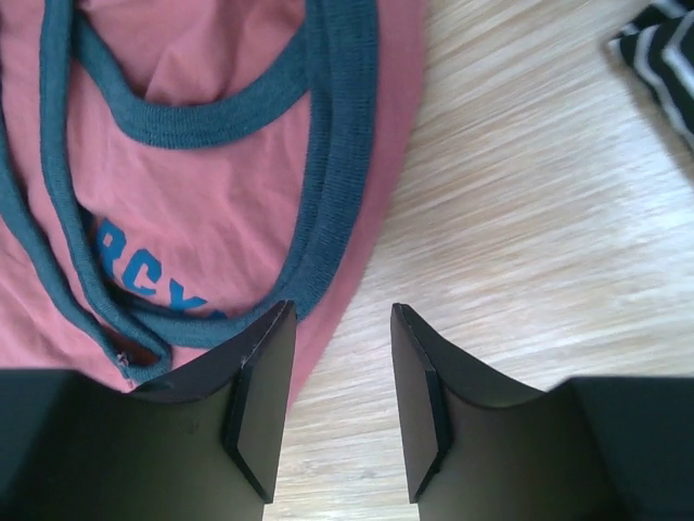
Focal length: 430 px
1. What depth would a depth sensor at the camera report for the spot at (49, 177)?
Options: 14.9 inches | 7.9 inches
7.9 inches
2. Distance of the spot at (363, 126) from camera < 4 inches?
Options: Yes | No
No
3. Would you say the spot at (329, 227) is behind the spot at (656, 128), depth-wise, from the camera's view?
Options: No | Yes
Yes
4. whether the spot at (278, 441) is farther from the viewer than the spot at (246, 63)
Options: No | Yes
No
5. From where this photo was taken, how far away is the spot at (69, 358)?
Options: 10.0 inches | 16.1 inches | 26.0 inches | 41.8 inches
10.0 inches
